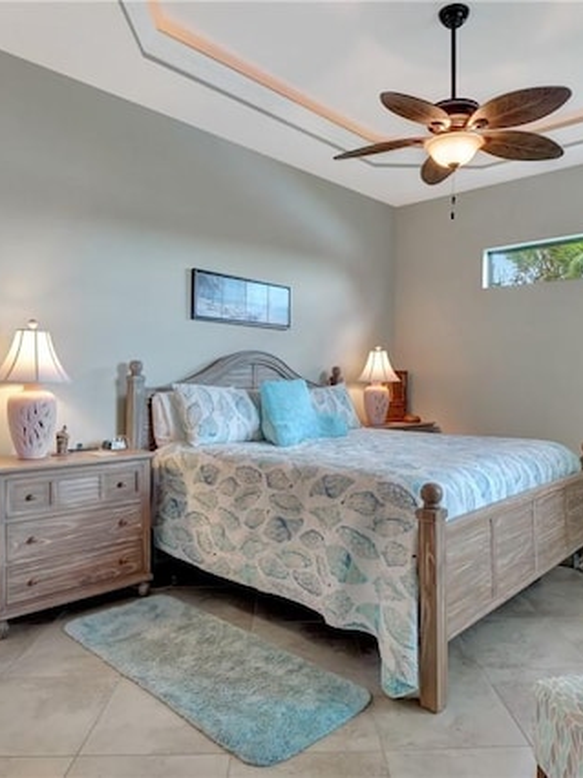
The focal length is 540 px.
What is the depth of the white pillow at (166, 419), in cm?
349.0
